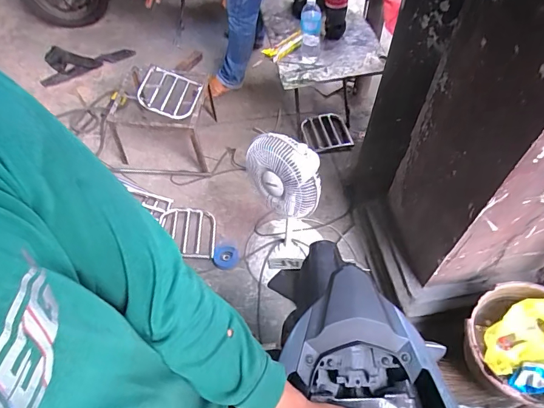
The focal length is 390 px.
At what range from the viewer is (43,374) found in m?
0.220

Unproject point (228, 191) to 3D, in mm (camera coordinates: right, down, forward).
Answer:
(-195, -56, 1802)

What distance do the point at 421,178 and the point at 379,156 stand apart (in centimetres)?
34.8

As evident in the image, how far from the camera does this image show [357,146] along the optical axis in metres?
1.961

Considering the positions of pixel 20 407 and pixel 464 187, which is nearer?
pixel 20 407

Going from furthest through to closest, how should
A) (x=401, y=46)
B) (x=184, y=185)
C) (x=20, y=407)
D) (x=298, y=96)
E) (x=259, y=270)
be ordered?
(x=298, y=96), (x=184, y=185), (x=259, y=270), (x=401, y=46), (x=20, y=407)

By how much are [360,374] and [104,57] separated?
8.089ft

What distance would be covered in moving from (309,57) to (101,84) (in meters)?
1.323

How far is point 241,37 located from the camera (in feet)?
6.412

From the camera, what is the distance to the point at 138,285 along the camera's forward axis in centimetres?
38.9

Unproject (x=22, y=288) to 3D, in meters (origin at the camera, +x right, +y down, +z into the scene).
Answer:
(-0.136, 0.046, 0.220)

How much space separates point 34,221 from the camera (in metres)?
0.246

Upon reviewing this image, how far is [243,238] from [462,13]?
3.651 ft

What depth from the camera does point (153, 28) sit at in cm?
250.4

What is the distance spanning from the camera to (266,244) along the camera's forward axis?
162.7cm

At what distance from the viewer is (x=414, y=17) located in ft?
3.739

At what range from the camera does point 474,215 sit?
998 millimetres

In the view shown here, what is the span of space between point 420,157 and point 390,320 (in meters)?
0.817

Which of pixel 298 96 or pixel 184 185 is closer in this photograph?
pixel 184 185

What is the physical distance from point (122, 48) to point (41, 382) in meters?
2.603

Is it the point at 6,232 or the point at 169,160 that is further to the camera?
the point at 169,160

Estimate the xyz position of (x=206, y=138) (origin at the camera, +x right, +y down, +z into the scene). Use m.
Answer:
(-0.333, -0.339, 2.052)

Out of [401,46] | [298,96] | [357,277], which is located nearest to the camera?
[357,277]
